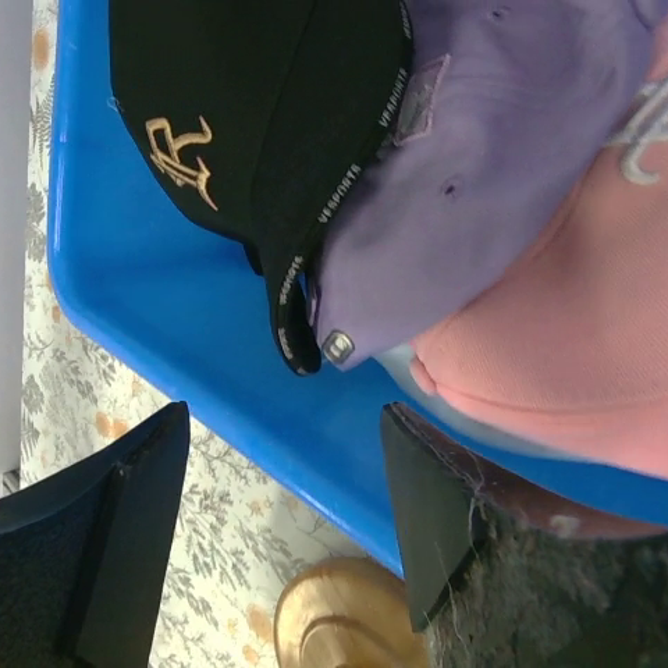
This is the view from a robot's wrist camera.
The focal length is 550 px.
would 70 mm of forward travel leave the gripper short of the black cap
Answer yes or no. Yes.
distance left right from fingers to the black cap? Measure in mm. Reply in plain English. Best guess: 12 mm left.
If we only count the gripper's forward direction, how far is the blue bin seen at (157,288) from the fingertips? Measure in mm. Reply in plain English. Around 159 mm forward.
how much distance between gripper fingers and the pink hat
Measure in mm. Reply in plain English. About 86 mm from the pink hat.
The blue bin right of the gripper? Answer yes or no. No.
